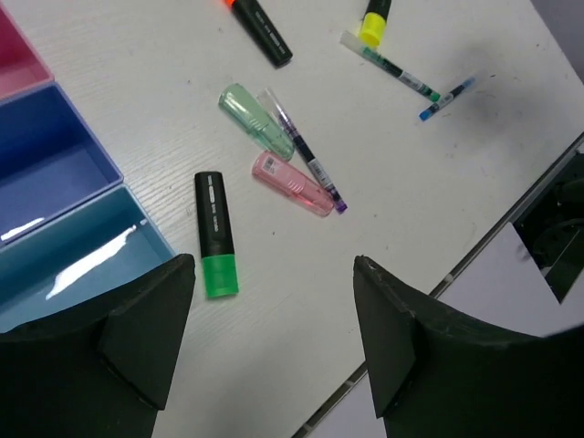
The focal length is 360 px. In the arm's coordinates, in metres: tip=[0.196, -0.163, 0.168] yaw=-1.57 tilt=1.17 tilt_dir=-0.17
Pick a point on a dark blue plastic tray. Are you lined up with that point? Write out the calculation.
Dark blue plastic tray: pixel (56, 166)
Going straight down, the gripper lands at: (206, 287)
Error right in the picture ≈ -0.119 m
Error up in the picture ≈ 0.086 m
Picture right, in the arm's axes = (cos(yaw), sin(yaw)) = (cos(-1.57), sin(-1.57)) = (0.001, -1.000)
Picture up, in the arm's axes = (-sin(yaw), cos(yaw)) = (1.000, 0.001)
Move = error right · picture right + error up · picture up = -0.119 · (0.001, -1.000) + 0.086 · (1.000, 0.001) = (0.086, 0.119) m
Target = tip + move = (0.196, -0.163) + (0.086, 0.119) = (0.282, -0.044) m
Distance to move = √(0.086² + 0.119²) = 0.147 m
Lined up (within 0.02 m)? 0.147 ≥ 0.02, so no
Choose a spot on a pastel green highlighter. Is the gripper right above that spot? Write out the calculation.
Pastel green highlighter: pixel (235, 99)
Going straight down, the gripper lands at: (206, 287)
Error right in the picture ≈ 0.014 m
Error up in the picture ≈ 0.169 m
Picture right, in the arm's axes = (cos(yaw), sin(yaw)) = (cos(-1.57), sin(-1.57)) = (0.001, -1.000)
Picture up, in the arm's axes = (-sin(yaw), cos(yaw)) = (1.000, 0.001)
Move = error right · picture right + error up · picture up = 0.014 · (0.001, -1.000) + 0.169 · (1.000, 0.001) = (0.169, -0.014) m
Target = tip + move = (0.196, -0.163) + (0.169, -0.014) = (0.365, -0.177) m
Distance to move = √(0.169² + (-0.014)²) = 0.170 m
Lined up (within 0.02 m)? 0.170 ≥ 0.02, so no
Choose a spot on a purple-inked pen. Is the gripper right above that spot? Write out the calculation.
Purple-inked pen: pixel (266, 98)
Going straight down, the gripper lands at: (206, 287)
Error right in the picture ≈ 0.047 m
Error up in the picture ≈ 0.185 m
Picture right, in the arm's axes = (cos(yaw), sin(yaw)) = (cos(-1.57), sin(-1.57)) = (0.001, -1.000)
Picture up, in the arm's axes = (-sin(yaw), cos(yaw)) = (1.000, 0.001)
Move = error right · picture right + error up · picture up = 0.047 · (0.001, -1.000) + 0.185 · (1.000, 0.001) = (0.185, -0.047) m
Target = tip + move = (0.196, -0.163) + (0.185, -0.047) = (0.381, -0.210) m
Distance to move = √(0.185² + (-0.047)²) = 0.191 m
Lined up (within 0.02 m)? 0.191 ≥ 0.02, so no
